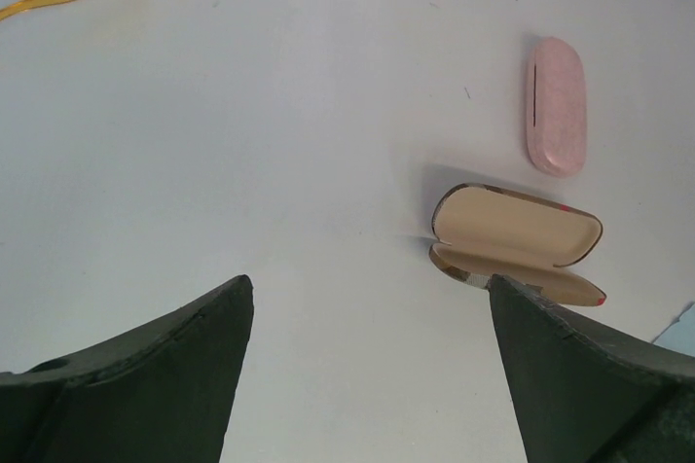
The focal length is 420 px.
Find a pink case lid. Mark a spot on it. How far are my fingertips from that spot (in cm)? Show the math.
Where the fingertips would meet: at (370, 285), depth ≈ 14.9 cm
Pink case lid: at (555, 92), depth ≈ 42.0 cm
Forward = object depth − fingertip depth = 42.0 − 14.9 = 27.1 cm
Right of the fingertips ≈ 18.1 cm
Down from the fingertips ≈ -16.2 cm
Total distance = √(forward² + right² + down²) = √(27.1² + 18.1² + (-16.2)²) = 36.4 cm
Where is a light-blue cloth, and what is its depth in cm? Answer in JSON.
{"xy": [693, 338], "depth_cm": 43.9}
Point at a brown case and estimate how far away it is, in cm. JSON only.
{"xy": [509, 233], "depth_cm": 37.1}
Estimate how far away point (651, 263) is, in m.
0.448
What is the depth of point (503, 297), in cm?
13.4
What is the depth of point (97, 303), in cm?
27.3
